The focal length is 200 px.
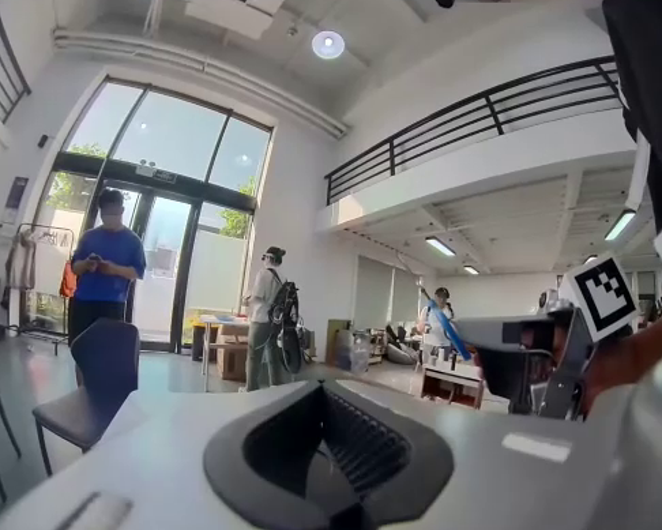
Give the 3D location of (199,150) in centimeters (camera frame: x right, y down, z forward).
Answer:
(-225.1, -203.9, 297.2)

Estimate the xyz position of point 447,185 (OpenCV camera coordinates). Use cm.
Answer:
(131.9, -90.8, 211.8)

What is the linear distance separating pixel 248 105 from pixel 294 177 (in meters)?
1.72

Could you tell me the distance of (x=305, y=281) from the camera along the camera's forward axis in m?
3.83

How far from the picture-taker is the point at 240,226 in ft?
11.17

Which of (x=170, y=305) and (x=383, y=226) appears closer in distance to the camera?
(x=170, y=305)

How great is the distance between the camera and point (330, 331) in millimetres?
4078

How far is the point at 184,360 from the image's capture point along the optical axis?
2383 millimetres

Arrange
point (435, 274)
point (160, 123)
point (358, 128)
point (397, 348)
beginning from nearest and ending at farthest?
point (160, 123)
point (358, 128)
point (397, 348)
point (435, 274)

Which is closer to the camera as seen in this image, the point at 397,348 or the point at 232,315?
the point at 232,315

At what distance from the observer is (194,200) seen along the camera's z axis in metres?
2.89

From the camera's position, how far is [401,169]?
2.95 metres

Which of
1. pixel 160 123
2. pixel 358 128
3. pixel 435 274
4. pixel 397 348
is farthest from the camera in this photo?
pixel 435 274

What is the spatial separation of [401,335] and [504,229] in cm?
392.2

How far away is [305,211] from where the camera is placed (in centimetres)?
394.9

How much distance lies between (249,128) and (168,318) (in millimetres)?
3808

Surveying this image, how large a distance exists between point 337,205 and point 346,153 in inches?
55.73

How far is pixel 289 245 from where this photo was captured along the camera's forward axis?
12.060 feet

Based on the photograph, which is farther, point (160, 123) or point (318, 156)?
point (318, 156)

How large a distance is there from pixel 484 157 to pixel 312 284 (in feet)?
10.75

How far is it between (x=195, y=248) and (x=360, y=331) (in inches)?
135.45

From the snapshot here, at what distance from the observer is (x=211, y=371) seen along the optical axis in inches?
89.52

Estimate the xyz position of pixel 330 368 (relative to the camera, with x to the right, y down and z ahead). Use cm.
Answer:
(-0.1, 187.1, 344.2)
